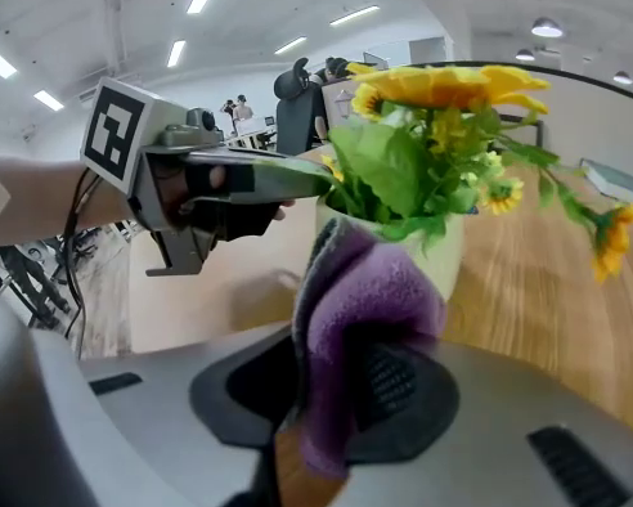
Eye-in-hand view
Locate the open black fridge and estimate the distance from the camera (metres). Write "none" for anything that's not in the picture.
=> none
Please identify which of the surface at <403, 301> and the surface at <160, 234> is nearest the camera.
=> The surface at <403, 301>.
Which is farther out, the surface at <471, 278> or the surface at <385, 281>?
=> The surface at <471, 278>.
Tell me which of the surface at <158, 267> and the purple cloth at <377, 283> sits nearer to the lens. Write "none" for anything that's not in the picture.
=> The purple cloth at <377, 283>.
